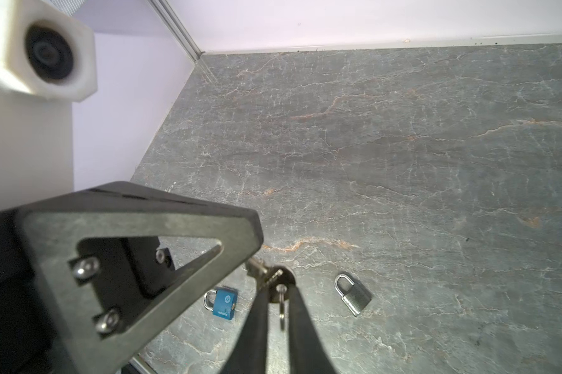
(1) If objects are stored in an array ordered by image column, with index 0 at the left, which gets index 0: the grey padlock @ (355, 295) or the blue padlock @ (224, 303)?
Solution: the blue padlock
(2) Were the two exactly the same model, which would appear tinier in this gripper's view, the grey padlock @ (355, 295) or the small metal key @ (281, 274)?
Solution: the grey padlock
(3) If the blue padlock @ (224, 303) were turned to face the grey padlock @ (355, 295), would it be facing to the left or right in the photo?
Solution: right
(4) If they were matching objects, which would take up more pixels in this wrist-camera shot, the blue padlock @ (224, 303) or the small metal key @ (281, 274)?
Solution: the small metal key
